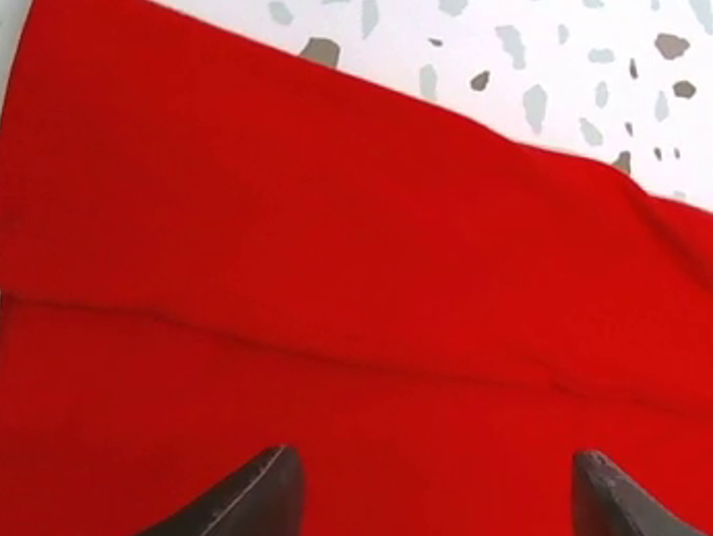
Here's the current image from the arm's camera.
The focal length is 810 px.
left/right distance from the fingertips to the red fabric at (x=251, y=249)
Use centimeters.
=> 6.8cm to the left or so.
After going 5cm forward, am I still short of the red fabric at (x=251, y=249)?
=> yes
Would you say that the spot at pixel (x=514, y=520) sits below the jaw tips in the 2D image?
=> Yes.
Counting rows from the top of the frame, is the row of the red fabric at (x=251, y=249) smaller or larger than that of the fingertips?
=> The row number is smaller for the red fabric at (x=251, y=249).
